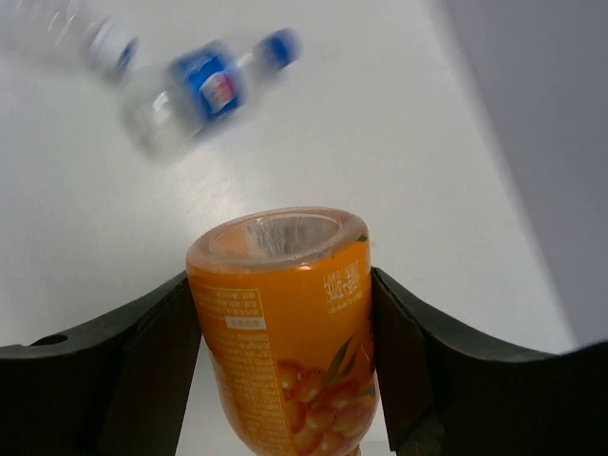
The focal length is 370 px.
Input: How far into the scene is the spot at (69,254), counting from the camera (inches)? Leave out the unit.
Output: 12.3
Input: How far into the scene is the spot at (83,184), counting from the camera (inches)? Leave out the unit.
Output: 12.6
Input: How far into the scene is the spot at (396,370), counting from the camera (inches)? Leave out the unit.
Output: 4.0
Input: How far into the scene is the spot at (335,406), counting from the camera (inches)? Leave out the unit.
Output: 4.4
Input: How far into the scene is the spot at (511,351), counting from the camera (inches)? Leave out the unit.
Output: 2.7
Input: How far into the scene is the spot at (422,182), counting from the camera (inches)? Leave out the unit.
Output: 17.1
